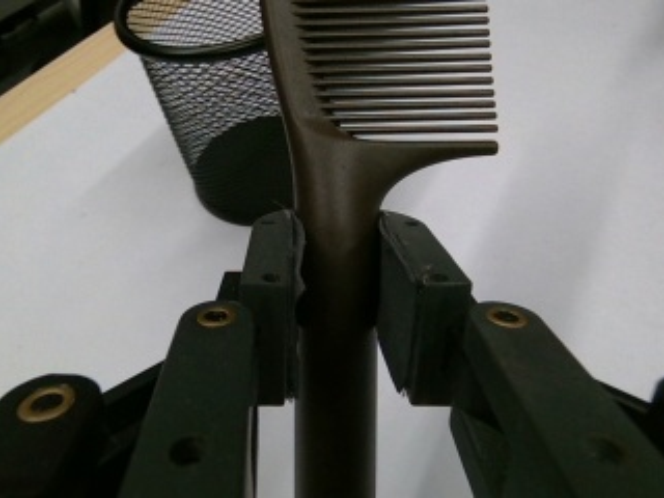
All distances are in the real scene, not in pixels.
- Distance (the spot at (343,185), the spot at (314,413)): 2.0 inches
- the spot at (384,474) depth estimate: 6.3 inches
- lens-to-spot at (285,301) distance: 3.0 inches
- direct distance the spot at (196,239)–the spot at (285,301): 6.5 inches
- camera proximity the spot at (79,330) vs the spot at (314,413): the spot at (314,413)
